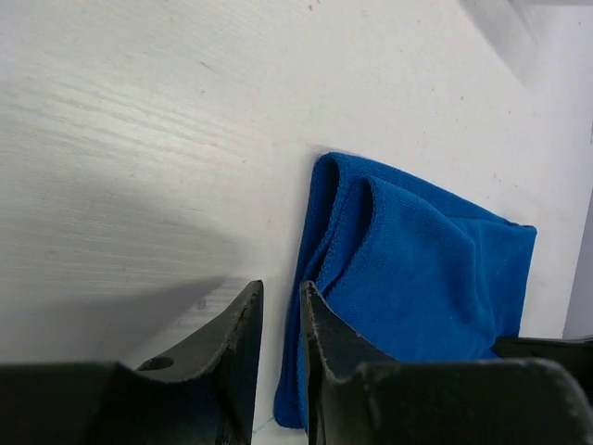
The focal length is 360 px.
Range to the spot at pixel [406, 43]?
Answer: 22.0 centimetres
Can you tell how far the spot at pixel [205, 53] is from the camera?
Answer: 13.7 centimetres
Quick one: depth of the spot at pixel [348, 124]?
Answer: 19.6 centimetres
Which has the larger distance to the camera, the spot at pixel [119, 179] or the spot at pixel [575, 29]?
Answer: the spot at pixel [575, 29]
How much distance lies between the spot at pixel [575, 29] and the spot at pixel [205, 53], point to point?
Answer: 52.2 centimetres
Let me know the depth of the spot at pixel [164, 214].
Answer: 13.6 centimetres
